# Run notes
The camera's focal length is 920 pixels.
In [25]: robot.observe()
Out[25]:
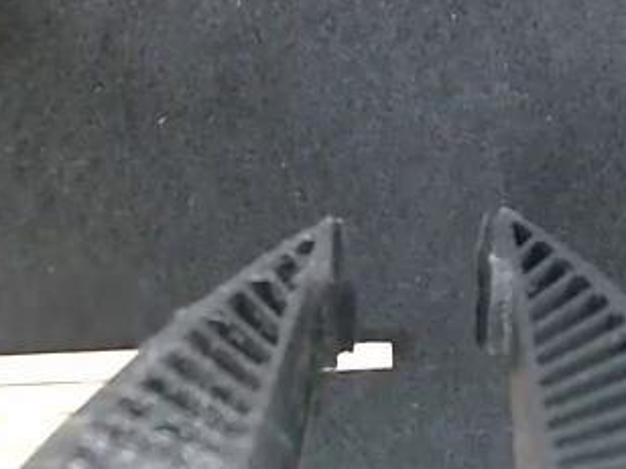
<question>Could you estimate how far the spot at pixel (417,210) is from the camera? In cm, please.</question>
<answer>18.7</answer>
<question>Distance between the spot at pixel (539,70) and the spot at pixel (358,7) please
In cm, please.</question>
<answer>4.2</answer>
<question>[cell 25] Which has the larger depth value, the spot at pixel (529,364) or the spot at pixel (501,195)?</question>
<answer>spot at pixel (501,195)</answer>
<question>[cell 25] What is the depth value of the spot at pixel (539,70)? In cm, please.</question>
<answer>18.8</answer>
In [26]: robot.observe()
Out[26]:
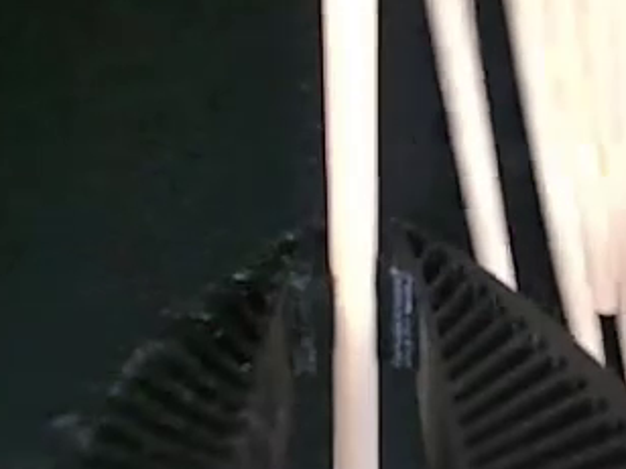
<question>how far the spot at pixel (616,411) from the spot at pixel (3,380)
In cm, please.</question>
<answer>12.2</answer>
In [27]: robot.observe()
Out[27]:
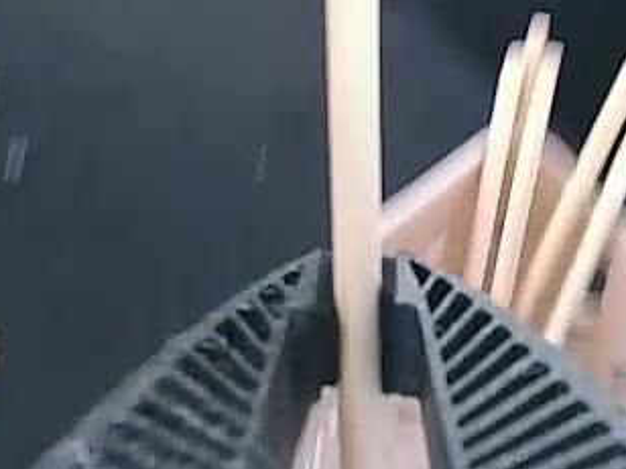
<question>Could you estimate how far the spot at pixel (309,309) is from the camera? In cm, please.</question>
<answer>11.9</answer>
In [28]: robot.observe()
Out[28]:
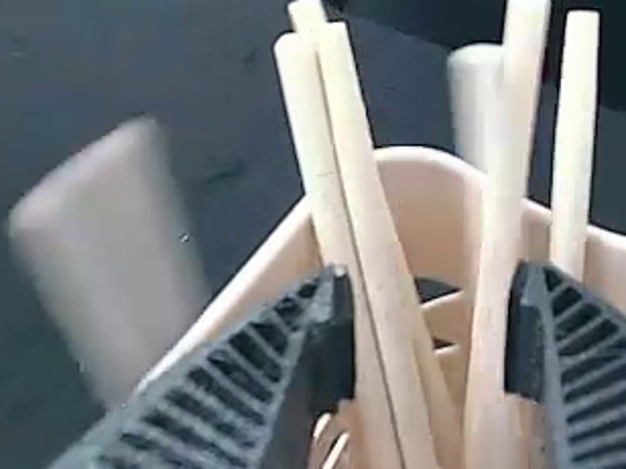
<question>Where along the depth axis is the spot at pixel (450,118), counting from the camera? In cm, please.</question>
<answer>37.6</answer>
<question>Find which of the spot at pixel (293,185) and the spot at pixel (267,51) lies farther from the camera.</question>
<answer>spot at pixel (267,51)</answer>
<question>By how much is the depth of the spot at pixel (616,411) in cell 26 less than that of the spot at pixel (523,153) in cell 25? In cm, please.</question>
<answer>9.0</answer>
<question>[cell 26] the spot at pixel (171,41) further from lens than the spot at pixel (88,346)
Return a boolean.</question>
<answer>False</answer>
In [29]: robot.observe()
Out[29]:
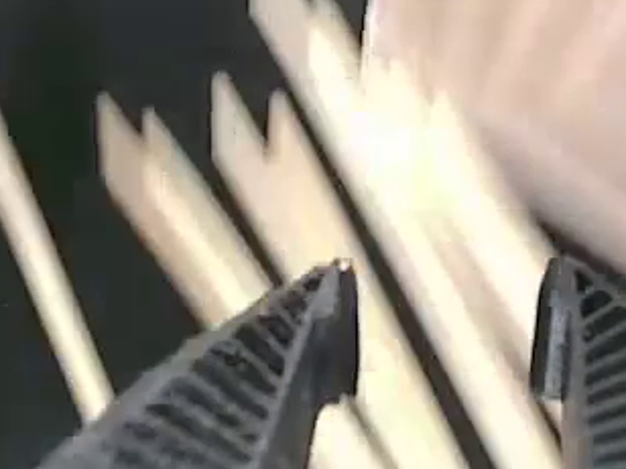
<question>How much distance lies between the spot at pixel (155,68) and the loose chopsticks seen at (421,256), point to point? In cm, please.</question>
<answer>9.1</answer>
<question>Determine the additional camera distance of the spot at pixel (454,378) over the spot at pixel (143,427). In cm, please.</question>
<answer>15.2</answer>
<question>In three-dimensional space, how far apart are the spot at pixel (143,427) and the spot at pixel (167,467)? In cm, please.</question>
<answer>0.7</answer>
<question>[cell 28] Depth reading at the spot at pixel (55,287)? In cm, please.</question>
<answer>33.1</answer>
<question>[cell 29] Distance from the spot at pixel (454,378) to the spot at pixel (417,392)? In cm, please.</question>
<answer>1.1</answer>
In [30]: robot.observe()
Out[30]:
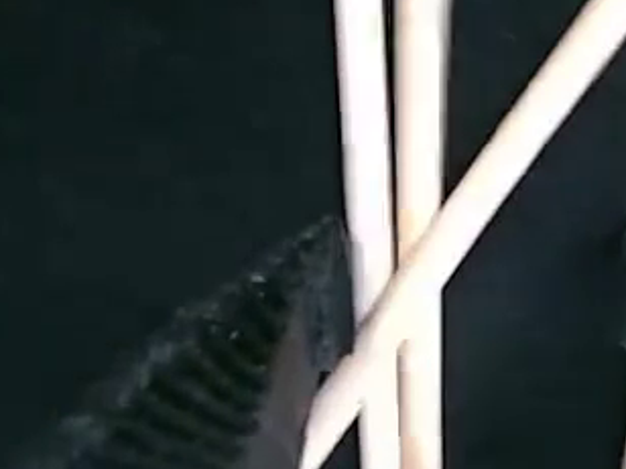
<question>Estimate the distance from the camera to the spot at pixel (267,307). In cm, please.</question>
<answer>11.3</answer>
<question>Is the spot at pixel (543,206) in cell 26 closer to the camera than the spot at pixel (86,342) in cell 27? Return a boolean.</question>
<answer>True</answer>
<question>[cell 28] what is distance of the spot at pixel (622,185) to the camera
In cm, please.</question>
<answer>33.7</answer>
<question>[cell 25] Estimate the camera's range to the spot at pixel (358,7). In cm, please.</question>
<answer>19.7</answer>
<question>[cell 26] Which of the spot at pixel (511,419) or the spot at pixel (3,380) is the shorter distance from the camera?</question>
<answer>spot at pixel (511,419)</answer>
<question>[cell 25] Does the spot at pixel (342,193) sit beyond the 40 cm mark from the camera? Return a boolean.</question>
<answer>False</answer>
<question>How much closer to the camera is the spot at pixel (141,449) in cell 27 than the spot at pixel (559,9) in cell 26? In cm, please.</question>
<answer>5.3</answer>
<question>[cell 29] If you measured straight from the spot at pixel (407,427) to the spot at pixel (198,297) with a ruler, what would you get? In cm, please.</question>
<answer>6.6</answer>
